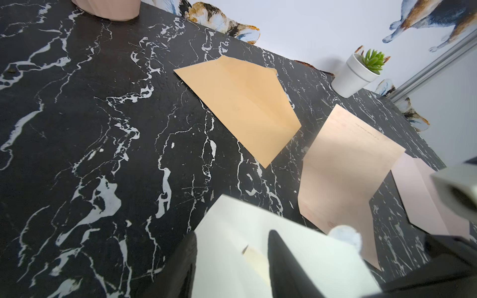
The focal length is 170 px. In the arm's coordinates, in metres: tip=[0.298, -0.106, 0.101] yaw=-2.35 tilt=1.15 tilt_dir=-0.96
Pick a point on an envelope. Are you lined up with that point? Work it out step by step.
Envelope: pixel (237, 87)
Going straight down, the gripper lands at: (198, 256)
Offset right in the image ≈ 0.042 m
Offset up in the image ≈ 0.263 m
Image right, in the arm's axes = (cos(yaw), sin(yaw)) = (cos(-2.35), sin(-2.35)) = (-0.703, -0.711)
Image up, in the arm's axes = (-sin(yaw), cos(yaw)) = (0.711, -0.703)
Move = offset right × image right + offset up × image up = 0.042 × (-0.703, -0.711) + 0.263 × (0.711, -0.703) = (0.157, -0.215) m
Goal = tip + move = (0.298, -0.106) + (0.157, -0.215) = (0.455, -0.321) m
Length of the move = √(0.157² + (-0.215)²) = 0.266 m
Lined up (within 0.02 m)? 0.266 ≥ 0.02, so no
